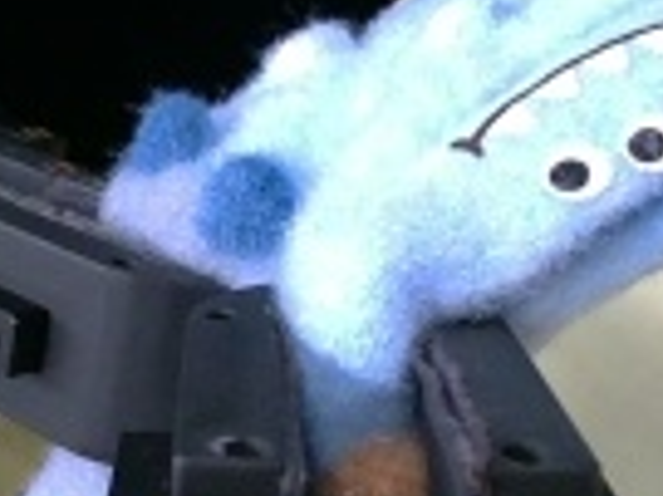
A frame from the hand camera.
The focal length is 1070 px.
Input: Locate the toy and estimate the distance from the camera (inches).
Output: 562,149, 3.7 inches
